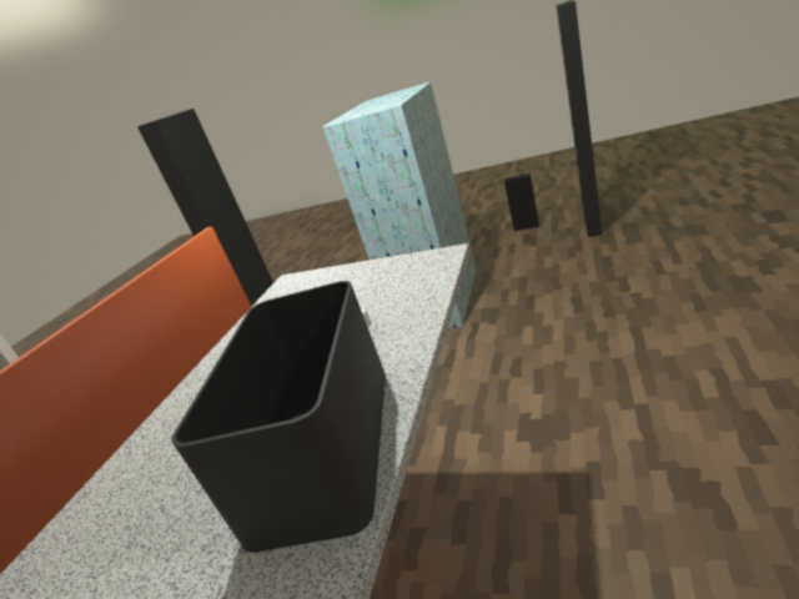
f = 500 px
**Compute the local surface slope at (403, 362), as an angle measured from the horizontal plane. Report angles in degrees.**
0

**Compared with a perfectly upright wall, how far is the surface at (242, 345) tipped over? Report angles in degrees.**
0

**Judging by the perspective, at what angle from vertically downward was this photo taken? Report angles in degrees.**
64

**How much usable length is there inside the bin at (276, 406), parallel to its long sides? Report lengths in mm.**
364

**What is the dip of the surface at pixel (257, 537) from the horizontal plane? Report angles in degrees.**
90

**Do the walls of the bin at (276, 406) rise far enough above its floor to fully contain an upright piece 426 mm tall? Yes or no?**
No.

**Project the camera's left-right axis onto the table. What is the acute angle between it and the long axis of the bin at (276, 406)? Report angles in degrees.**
88

